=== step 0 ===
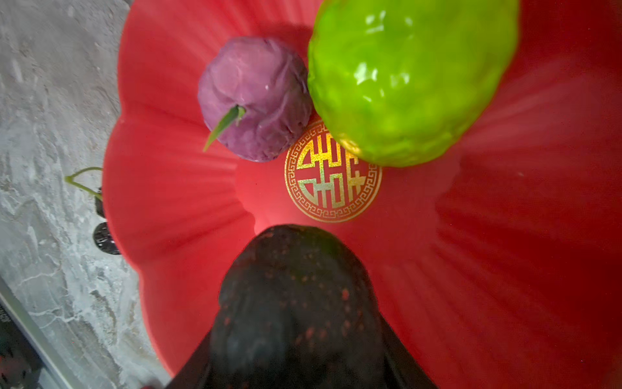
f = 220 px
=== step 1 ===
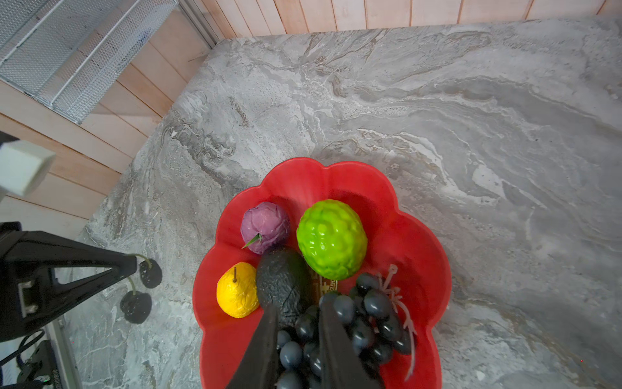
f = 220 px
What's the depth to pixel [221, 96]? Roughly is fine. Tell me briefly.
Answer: About 20 inches from the camera.
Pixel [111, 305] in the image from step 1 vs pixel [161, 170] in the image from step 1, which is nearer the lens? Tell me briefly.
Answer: Looks like pixel [111, 305] in the image from step 1.
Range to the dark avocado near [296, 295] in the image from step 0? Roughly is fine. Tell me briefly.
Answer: Approximately 2 inches.
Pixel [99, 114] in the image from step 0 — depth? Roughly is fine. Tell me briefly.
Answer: Roughly 8 inches.
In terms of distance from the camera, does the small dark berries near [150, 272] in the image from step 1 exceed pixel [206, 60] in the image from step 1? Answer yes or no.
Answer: No.
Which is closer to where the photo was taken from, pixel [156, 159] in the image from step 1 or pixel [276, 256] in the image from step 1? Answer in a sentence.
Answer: Pixel [276, 256] in the image from step 1 is closer to the camera.
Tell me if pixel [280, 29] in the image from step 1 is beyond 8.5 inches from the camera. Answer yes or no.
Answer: Yes.
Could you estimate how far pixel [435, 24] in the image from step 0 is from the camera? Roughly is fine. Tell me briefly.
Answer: 2 inches or so.
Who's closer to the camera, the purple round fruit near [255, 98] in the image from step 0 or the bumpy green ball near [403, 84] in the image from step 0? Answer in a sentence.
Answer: The bumpy green ball is nearer the lens.
